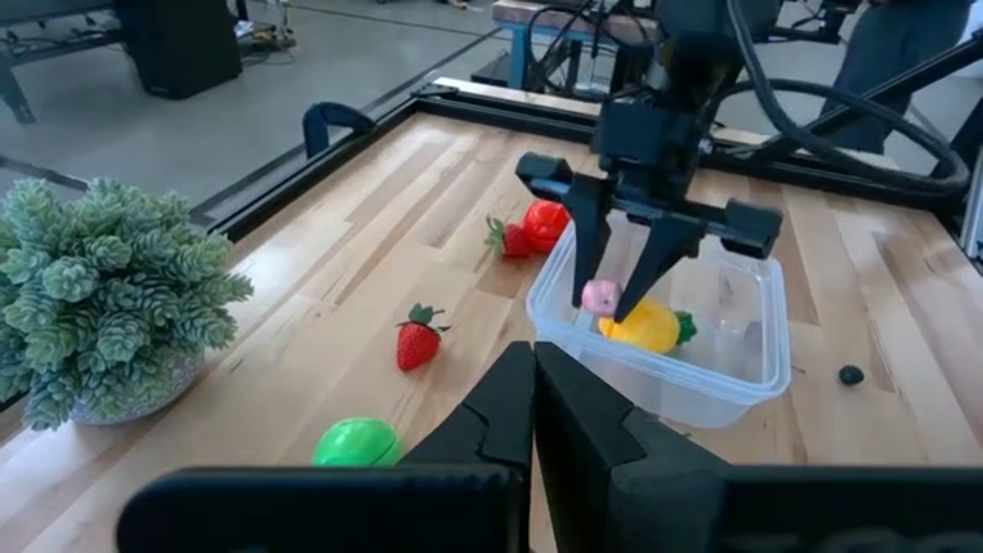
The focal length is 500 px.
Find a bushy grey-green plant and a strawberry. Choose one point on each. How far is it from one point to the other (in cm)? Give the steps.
Bushy grey-green plant: at (117, 284), depth ≈ 25.7 cm
Strawberry: at (418, 344), depth ≈ 36.5 cm
Offset in the image plane ≈ 14.8 cm
Depth offset = 36.5 - 25.7 = 10.8 cm
Total distance = √(offset in the image plane² + depth offset²) = √(14.8² + 10.8²) = 18.3 cm
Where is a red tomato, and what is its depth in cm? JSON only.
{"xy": [544, 223], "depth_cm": 48.3}
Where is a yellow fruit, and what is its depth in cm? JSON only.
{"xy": [653, 329], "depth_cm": 36.2}
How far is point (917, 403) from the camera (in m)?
0.375
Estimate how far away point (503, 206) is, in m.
0.569
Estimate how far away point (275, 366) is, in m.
0.364
